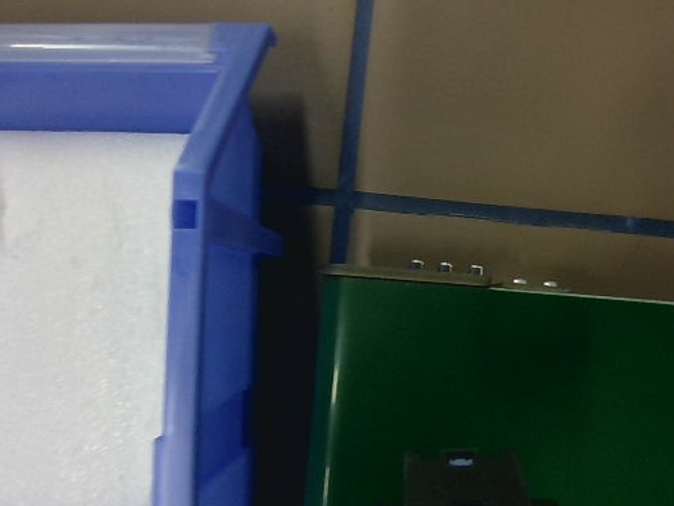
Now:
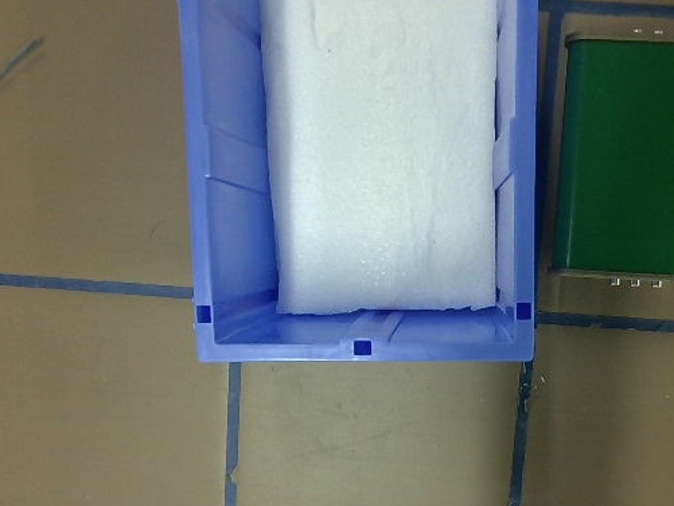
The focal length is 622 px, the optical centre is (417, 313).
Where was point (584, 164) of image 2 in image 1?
[336, 446]
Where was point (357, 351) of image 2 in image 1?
out of view
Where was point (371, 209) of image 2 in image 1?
[65, 473]
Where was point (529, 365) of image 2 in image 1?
out of view
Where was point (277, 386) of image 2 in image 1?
out of view
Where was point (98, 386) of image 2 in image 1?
out of view
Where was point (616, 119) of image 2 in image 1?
[381, 384]
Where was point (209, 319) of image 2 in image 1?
out of view
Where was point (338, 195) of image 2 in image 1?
[18, 454]
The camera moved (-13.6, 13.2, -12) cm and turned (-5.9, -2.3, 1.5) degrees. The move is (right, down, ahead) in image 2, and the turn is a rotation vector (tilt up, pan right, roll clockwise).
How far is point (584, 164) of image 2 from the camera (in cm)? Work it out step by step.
Match in image 1: (336, 446)
Lens distortion: small
Without the rotation = (336, 446) rotated by (5.9, 2.3, -1.5) degrees = (365, 382)
Shift in x = 365 − 584 = -219 px
Pixels from centre = 365 − 417 = -52 px
Depth = (focal length × move right − pixels from centre × move ahead) ÷ shift = (622 × (-13.6) − (-52) × (-12)) ÷ (-219) = (-8459.2 − 624) ÷ (-219) = -9083.2 ÷ (-219) = 41.5 cm
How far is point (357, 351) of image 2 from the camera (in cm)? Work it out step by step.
Match in image 1: out of view, so can't triangulate
Depth ≈ 36.9 cm
